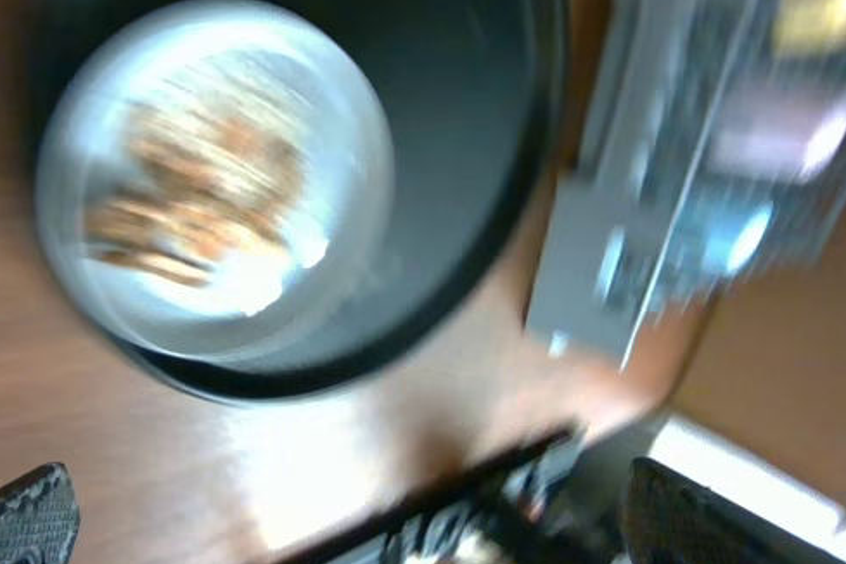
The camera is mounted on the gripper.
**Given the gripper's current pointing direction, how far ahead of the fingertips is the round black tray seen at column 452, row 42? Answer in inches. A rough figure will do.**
12 in.

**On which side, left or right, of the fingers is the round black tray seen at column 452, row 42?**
Right.

